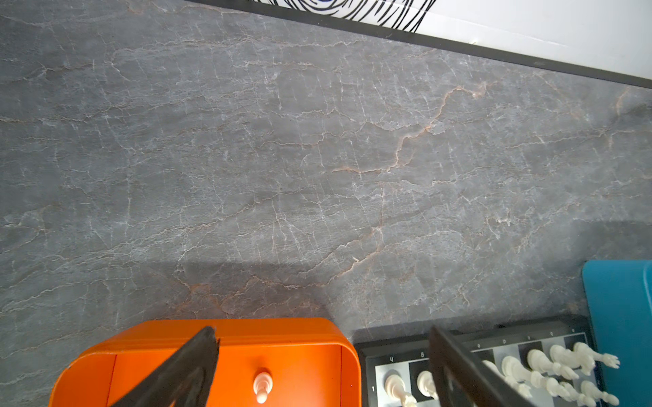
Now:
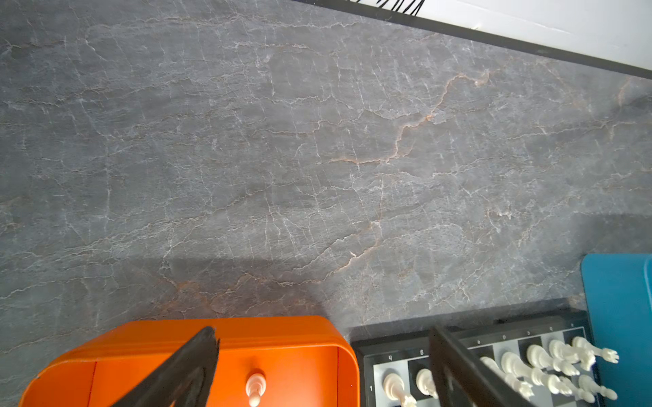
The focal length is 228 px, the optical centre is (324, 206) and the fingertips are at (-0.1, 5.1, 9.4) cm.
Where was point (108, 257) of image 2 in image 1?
[128, 260]
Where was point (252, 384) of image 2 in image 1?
[259, 382]
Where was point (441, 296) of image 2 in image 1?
[442, 300]
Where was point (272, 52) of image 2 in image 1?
[279, 70]
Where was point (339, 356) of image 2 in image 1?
[342, 355]
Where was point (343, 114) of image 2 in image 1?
[346, 126]
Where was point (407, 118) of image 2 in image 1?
[407, 130]
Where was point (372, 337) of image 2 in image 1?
[374, 339]
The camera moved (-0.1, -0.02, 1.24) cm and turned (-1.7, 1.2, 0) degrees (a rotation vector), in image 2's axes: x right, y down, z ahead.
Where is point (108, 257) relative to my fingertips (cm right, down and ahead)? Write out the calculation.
Same point in image 1: (128, 260)
Lens distortion: small
With the camera's turn undone = (128, 260) rotated by (1.7, -1.2, 0) degrees = (121, 254)
Shift in x = 121 − 108 = 13 px
Pixels from centre = 121 − 324 = -203 px
Depth = (focal length × move right − pixels from centre × move ahead) / shift = (228 × (-0.1) − (-203) × 1.24) / 13 = (-22.8 − (-251.72)) / 13 = 228.92 / 13 = 17.6 cm
Right of the camera ≈ -16.7 cm
Down from the camera ≈ 3.6 cm
From the fingertips = (right, down, depth) − fingertips = (-16.7, 3.6, 17.6) − (-0.1, 5.1, 9.4) = (-16.6, -1.5, 8.2) cm
Between the fingers? no
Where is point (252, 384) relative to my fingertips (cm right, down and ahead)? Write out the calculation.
Same point in image 1: (259, 382)
Lens distortion: small
With the camera's turn undone = (259, 382) rotated by (1.7, -1.2, 0) degrees = (255, 372)
Shift in y = 372 − 384 = -12 px
Pixels from centre = 372 − 206 = 166 px
Depth = (focal length × move down − pixels from centre × move ahead) / shift = (228 × (-0.02) − 166 × 1.24) / (-12) = (-4.56 − 205.84) / (-12) = -210.4 / (-12) = 17.5 cm
Right of the camera ≈ -5.5 cm
Down from the camera ≈ 12.7 cm
From the fingertips = (right, down, depth) − fingertips = (-5.5, 12.7, 17.5) − (-0.1, 5.1, 9.4) = (-5.4, 7.6, 8.1) cm
Between the fingers? no
